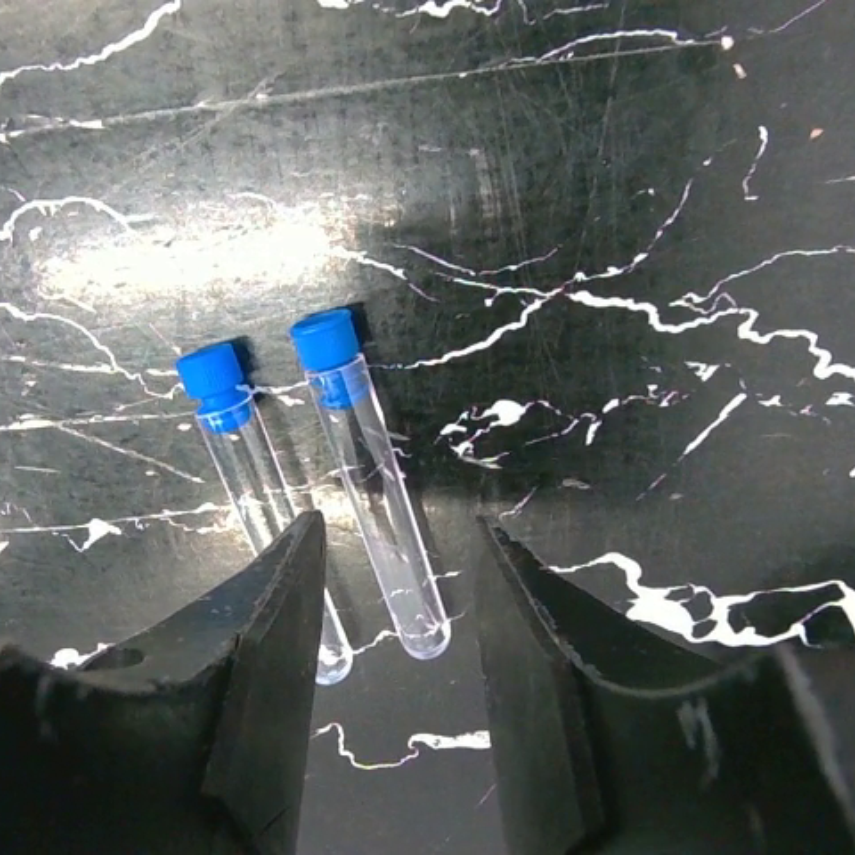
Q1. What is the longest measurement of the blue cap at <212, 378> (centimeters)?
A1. 1.9 centimetres

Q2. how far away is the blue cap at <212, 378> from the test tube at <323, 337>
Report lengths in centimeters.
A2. 2.5 centimetres

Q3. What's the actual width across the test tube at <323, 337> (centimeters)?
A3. 1.4 centimetres

